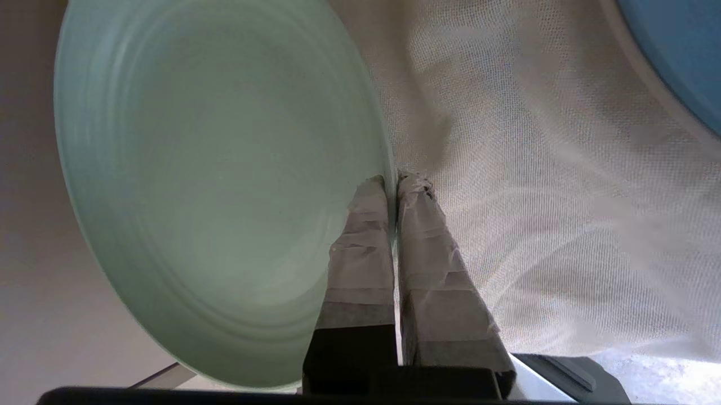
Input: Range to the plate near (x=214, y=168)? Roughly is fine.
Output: Roughly 19 cm from the viewpoint.
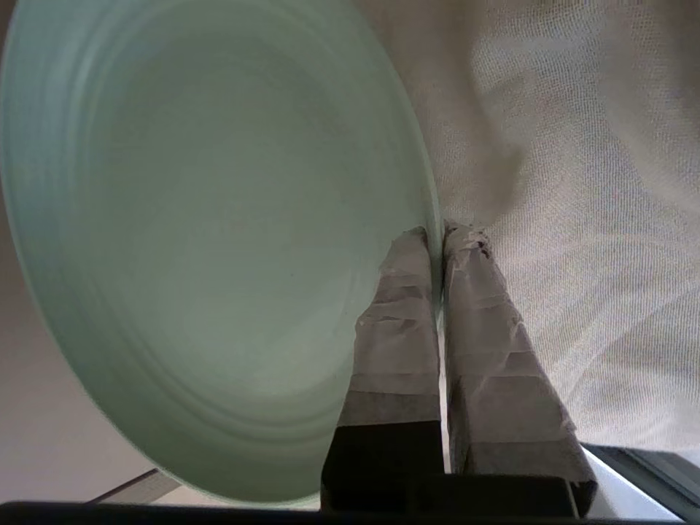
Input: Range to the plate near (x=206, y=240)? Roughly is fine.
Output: Roughly 21 cm from the viewpoint.
